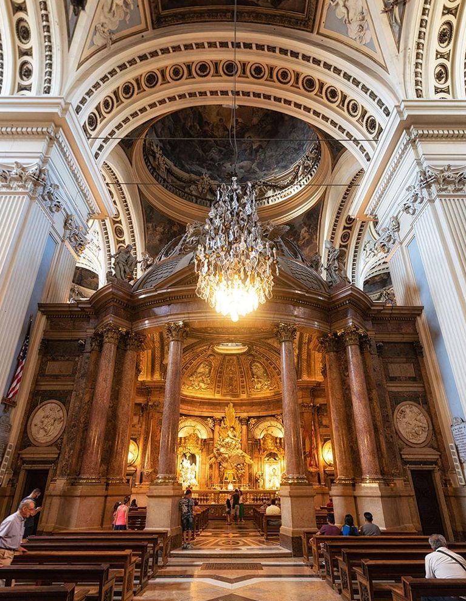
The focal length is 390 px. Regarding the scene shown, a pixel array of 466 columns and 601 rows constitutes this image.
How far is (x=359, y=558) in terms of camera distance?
16.5 ft

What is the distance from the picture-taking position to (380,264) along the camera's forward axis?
23.5m

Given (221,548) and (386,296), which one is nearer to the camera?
(221,548)

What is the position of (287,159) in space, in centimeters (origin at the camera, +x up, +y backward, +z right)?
(842, -2304, 325)

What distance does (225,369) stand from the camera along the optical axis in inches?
756

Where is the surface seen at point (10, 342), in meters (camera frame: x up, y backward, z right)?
(-1.06, -9.68, -5.59)

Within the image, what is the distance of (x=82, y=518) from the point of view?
944cm

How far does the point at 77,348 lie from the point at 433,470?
10.8 metres

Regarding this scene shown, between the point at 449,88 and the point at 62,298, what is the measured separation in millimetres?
14184

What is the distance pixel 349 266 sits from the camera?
2089 centimetres

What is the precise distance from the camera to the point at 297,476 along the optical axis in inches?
379

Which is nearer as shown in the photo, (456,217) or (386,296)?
(456,217)

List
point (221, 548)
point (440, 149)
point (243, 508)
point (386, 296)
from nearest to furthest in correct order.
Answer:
point (221, 548) → point (440, 149) → point (243, 508) → point (386, 296)

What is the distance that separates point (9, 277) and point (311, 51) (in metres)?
12.4

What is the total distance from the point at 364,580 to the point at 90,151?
44.0 ft

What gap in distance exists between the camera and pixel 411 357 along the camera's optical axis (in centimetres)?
1195

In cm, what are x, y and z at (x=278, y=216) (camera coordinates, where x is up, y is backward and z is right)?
(479, -2205, 259)

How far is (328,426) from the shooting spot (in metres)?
16.3

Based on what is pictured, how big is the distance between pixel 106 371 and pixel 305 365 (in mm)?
8548

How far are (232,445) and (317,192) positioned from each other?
547 inches

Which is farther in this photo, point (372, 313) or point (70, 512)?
point (372, 313)

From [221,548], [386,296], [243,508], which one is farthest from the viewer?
[386,296]

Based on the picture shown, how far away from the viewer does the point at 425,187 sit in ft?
35.8
